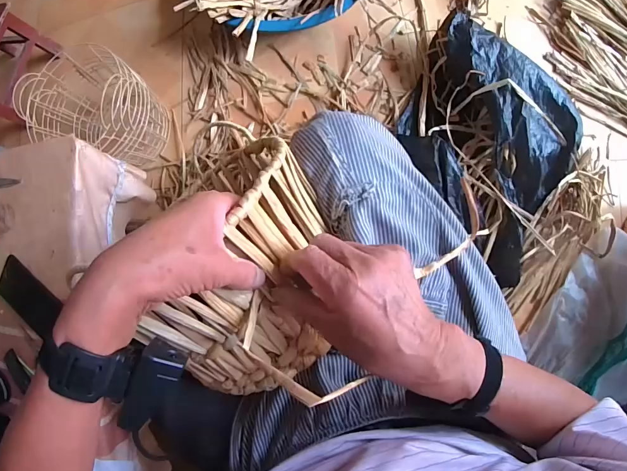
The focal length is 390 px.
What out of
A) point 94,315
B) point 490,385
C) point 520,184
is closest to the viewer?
point 94,315

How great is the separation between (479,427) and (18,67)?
50.17 inches

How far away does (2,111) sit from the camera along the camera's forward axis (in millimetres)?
903

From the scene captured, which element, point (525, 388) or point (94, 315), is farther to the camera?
point (525, 388)

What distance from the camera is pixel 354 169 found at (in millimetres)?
401

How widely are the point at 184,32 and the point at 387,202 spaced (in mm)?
827

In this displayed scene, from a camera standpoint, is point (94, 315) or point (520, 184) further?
point (520, 184)

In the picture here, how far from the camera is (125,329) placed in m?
0.224

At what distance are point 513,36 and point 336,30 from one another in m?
0.493

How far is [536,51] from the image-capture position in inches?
33.35

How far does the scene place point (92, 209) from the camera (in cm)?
51.3

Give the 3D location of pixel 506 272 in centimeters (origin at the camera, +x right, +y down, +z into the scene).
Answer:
(41.3, 8.4, 75.1)

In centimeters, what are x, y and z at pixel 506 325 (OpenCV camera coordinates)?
(23.6, 11.0, 41.9)

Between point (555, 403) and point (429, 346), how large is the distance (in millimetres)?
165

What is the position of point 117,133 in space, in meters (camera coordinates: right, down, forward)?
(-0.374, -0.195, 0.658)

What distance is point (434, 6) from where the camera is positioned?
853mm

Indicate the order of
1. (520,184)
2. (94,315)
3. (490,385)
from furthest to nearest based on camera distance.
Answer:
(520,184), (490,385), (94,315)

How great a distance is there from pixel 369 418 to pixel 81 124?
2.991 feet

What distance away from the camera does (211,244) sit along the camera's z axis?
0.842 ft

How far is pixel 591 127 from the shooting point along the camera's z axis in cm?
82.1

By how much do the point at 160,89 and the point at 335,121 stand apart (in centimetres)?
68.1

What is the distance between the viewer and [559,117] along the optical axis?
735 mm
